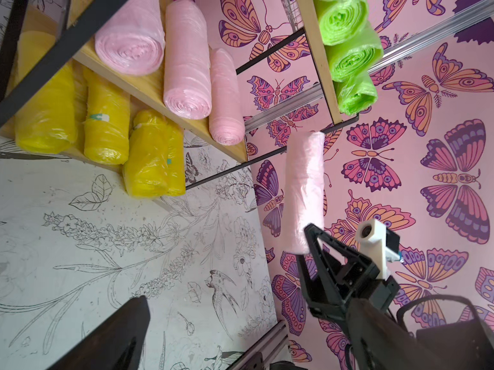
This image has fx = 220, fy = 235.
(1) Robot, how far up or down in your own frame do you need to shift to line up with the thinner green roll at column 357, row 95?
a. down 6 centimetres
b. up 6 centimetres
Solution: b. up 6 centimetres
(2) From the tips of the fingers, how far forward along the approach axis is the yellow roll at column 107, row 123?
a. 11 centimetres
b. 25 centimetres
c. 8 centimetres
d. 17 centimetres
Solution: b. 25 centimetres
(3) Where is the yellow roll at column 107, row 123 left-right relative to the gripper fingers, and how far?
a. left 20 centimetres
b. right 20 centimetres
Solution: a. left 20 centimetres
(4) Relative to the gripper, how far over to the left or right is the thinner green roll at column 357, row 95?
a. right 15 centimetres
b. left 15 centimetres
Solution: a. right 15 centimetres
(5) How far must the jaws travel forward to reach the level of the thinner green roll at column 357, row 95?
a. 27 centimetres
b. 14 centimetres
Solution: a. 27 centimetres
